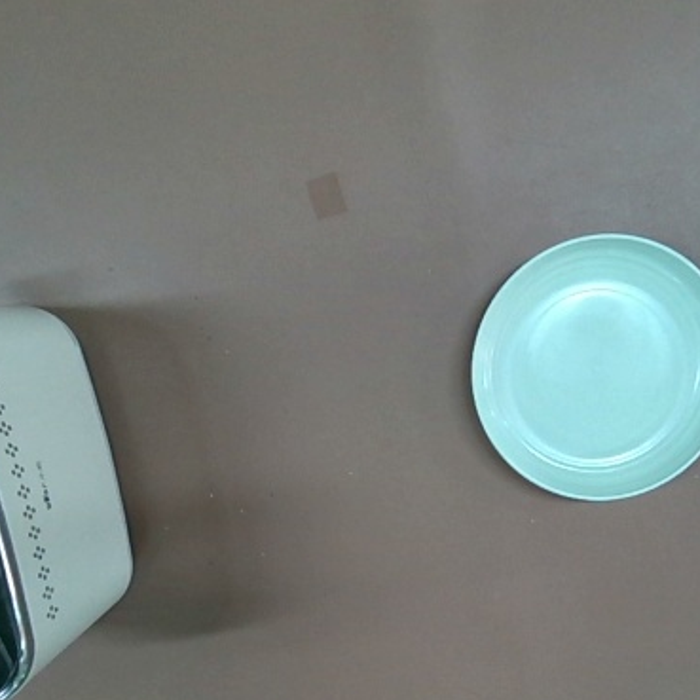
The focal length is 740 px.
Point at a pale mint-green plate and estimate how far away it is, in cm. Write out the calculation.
Location: (604, 357)
Endpoints: (605, 236), (605, 499)
Span in pixels = 499 − 236 = 263 px
Real span ≈ 20.0 cm
Depth = focal length × real span ÷ span in pixels = 740 × 20.0 ÷ 263 = 56.3 cm
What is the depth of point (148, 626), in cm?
62.6
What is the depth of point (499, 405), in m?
0.572
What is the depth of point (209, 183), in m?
0.558
